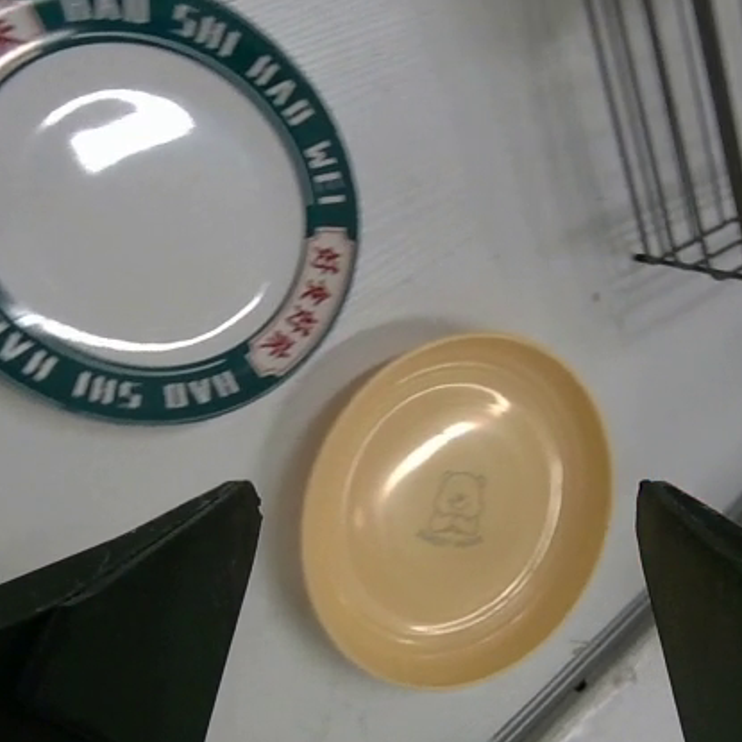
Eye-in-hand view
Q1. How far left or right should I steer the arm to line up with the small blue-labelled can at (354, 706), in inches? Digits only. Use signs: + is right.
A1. no small blue-labelled can in view

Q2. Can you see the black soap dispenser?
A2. no

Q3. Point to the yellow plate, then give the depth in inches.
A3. (456, 512), 15.8 inches

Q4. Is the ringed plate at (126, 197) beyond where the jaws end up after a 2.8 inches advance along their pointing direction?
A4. yes

